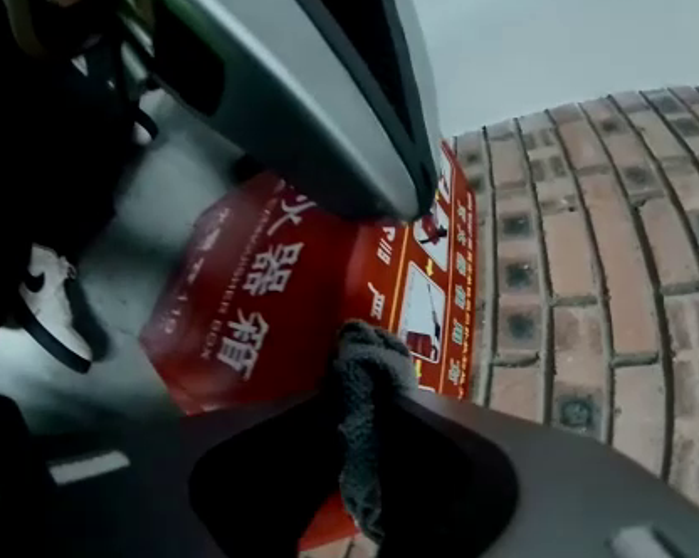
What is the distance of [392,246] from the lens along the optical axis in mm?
160

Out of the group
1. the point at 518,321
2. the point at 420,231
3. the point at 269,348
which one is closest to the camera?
the point at 269,348

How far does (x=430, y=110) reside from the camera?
0.220 feet

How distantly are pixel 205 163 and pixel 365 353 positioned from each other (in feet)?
2.398

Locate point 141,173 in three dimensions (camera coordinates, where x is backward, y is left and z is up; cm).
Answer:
(-49.2, 50.2, 24.2)

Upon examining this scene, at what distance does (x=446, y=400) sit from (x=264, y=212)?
0.269m

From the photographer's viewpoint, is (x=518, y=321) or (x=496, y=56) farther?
(x=496, y=56)

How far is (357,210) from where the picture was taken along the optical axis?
0.064 metres

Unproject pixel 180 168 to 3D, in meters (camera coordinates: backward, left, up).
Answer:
(-0.563, 0.441, 0.277)

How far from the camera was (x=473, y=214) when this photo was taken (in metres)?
0.304

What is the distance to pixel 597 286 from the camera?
7.80 inches

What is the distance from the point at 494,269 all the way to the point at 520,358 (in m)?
0.113

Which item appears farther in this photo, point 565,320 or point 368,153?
point 565,320

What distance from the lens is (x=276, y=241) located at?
225mm

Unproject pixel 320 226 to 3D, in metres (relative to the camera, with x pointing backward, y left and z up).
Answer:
(-0.187, 0.022, 0.039)

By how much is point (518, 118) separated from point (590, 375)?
435 mm

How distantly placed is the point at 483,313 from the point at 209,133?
79.2 centimetres

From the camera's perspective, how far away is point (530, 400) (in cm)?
20.4

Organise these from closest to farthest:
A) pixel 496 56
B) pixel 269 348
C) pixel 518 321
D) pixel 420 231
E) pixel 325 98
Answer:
pixel 325 98 → pixel 269 348 → pixel 420 231 → pixel 518 321 → pixel 496 56

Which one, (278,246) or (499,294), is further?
(499,294)

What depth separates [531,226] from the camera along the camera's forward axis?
27.5cm

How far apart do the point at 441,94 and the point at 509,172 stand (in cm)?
21.5

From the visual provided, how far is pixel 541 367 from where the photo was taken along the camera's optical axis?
210mm
